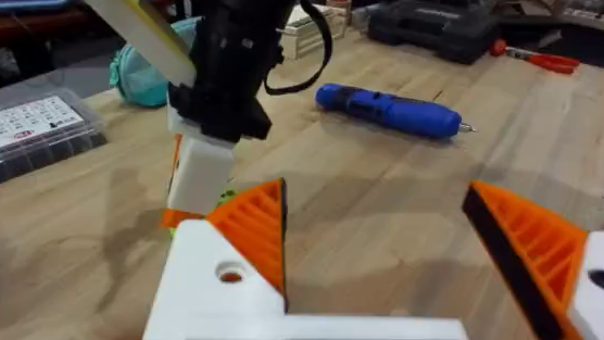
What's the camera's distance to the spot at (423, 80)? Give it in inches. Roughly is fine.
28 in
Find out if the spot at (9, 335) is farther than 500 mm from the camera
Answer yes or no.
no
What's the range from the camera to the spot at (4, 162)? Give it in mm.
430 mm
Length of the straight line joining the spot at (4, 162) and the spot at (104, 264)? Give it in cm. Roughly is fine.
20 cm
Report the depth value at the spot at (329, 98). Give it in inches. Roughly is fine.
23 in
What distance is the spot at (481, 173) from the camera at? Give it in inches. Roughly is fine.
20 in
